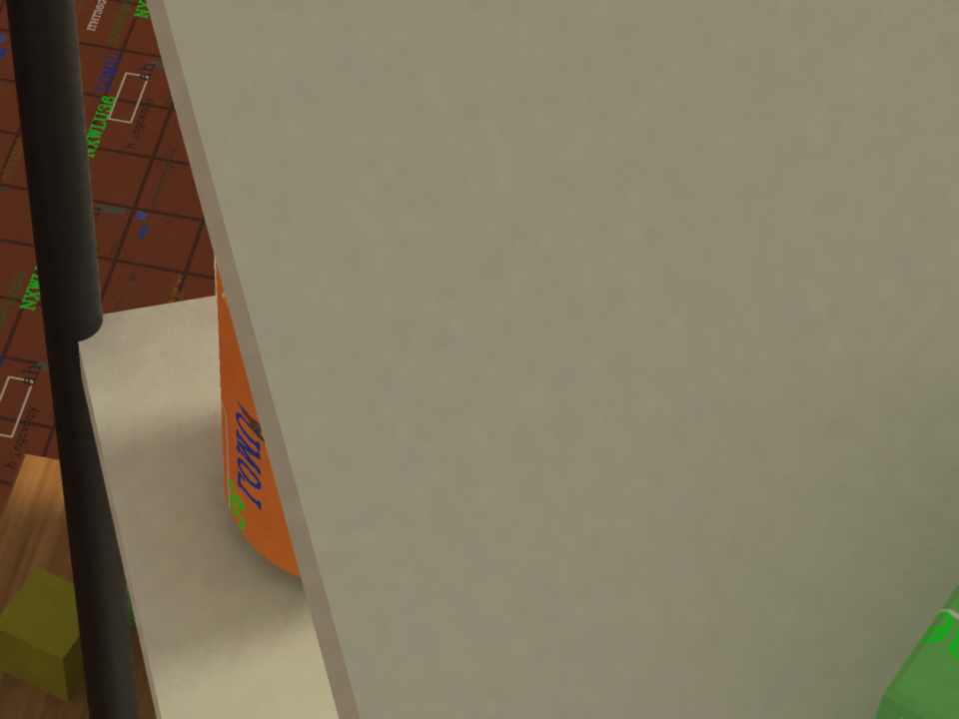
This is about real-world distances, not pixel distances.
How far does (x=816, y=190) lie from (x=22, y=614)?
66.2cm

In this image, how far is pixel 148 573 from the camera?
65.5 centimetres

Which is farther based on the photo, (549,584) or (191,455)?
(191,455)

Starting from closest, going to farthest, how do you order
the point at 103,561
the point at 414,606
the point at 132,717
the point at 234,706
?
the point at 414,606 < the point at 234,706 < the point at 103,561 < the point at 132,717

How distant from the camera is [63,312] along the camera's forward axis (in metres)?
0.690

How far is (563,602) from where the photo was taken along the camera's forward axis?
1.016 ft

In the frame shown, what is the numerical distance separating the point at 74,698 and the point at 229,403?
0.388m

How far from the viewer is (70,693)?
0.981m

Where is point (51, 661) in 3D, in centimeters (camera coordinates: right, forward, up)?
(-15.3, 96.5, -10.8)

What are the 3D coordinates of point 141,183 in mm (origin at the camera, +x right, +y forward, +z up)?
(-271, 2168, 141)

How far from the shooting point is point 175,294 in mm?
2097

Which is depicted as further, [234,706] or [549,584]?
[234,706]

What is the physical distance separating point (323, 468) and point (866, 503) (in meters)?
0.065

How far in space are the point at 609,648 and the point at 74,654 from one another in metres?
0.685

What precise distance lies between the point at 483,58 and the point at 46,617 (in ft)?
2.099

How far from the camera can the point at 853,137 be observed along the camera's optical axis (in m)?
0.359

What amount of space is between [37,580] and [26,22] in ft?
1.330

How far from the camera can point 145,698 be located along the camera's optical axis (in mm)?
985

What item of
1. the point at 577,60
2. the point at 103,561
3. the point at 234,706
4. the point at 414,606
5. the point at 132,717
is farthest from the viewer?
the point at 132,717

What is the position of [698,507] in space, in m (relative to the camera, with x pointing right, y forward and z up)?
(0.026, 0.319, -0.018)

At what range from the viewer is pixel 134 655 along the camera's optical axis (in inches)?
39.24

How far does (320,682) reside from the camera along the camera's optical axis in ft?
2.094
